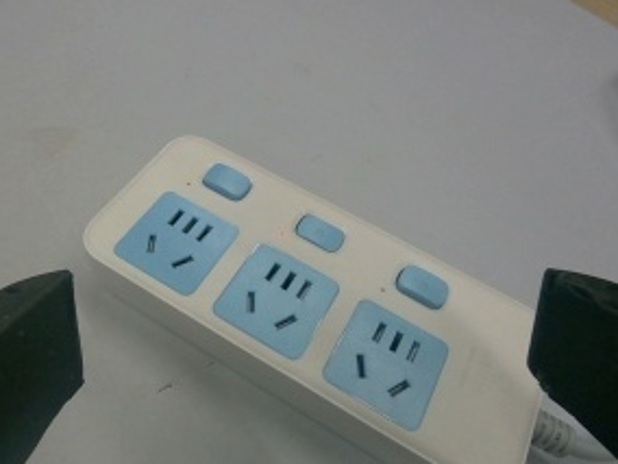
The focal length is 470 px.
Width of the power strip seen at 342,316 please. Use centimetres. 7.2 centimeters
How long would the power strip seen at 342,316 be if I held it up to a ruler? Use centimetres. 16.2 centimeters
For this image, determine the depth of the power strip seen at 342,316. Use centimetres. 16.2 centimeters
